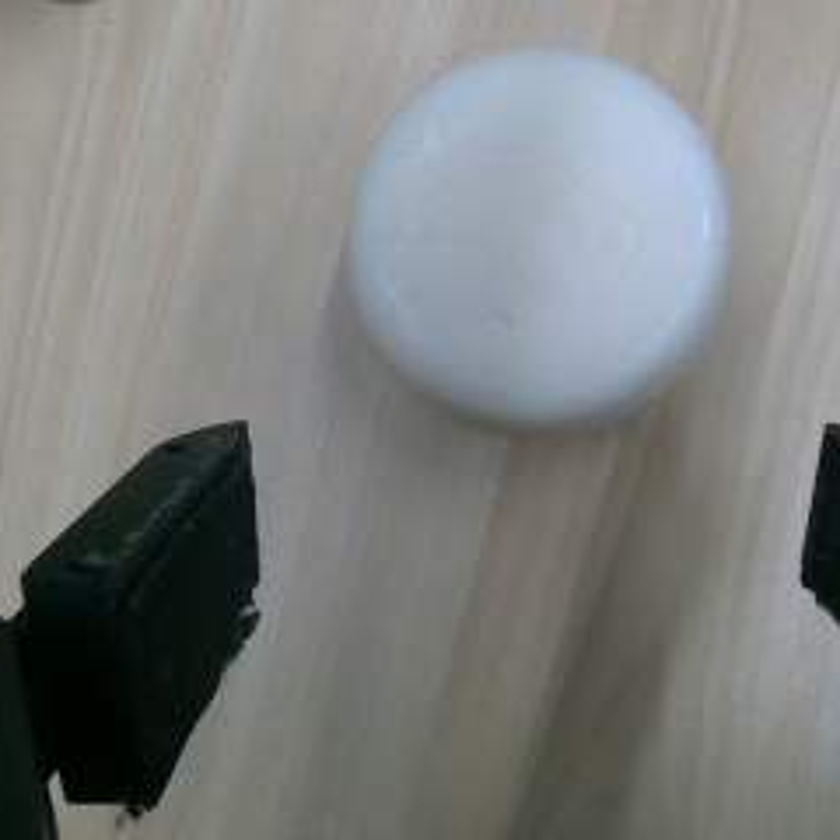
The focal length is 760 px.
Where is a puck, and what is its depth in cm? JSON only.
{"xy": [540, 236], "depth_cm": 12.1}
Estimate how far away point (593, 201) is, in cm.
12.1
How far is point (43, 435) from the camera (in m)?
0.173
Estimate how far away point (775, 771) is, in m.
0.145
